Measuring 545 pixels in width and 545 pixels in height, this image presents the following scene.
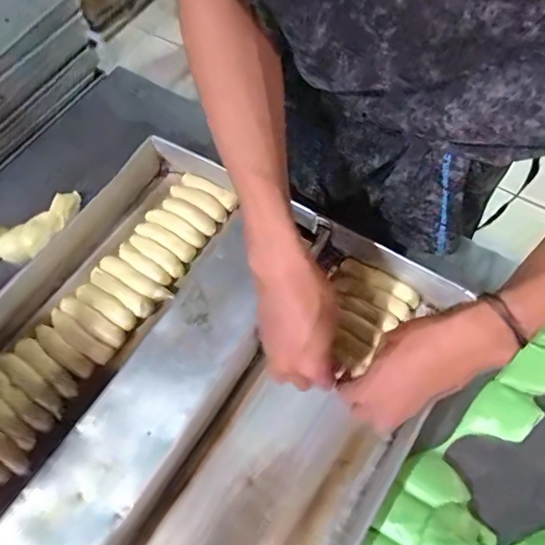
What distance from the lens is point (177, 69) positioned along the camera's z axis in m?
1.859

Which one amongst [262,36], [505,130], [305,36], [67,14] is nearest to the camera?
[505,130]

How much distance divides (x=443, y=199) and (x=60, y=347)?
0.436 m

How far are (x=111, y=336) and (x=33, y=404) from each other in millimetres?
102

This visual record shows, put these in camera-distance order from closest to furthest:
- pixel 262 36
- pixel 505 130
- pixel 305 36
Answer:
pixel 505 130
pixel 305 36
pixel 262 36

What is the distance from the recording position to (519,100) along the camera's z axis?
0.278 metres

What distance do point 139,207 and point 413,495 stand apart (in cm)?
46.7

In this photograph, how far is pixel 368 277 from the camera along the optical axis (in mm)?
501

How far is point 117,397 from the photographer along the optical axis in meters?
0.422

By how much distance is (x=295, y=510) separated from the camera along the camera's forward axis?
0.426 meters

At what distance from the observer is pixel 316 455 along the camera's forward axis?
445mm

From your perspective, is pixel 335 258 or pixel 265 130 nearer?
pixel 265 130

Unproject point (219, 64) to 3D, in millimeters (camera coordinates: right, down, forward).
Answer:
(-43, -172, 360)

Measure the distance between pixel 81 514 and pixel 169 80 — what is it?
1826 millimetres

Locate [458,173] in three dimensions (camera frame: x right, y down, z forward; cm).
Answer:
(17.3, -9.2, 40.5)

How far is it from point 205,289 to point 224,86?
0.650 feet

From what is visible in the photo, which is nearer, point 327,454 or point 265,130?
point 265,130

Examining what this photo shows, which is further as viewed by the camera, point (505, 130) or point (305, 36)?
point (305, 36)

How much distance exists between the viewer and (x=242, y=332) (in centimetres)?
44.2

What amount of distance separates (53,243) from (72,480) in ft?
0.859

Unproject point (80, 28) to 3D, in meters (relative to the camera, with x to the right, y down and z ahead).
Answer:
(-0.290, -0.369, 0.657)

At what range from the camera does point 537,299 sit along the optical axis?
323 millimetres

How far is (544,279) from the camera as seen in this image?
0.323m
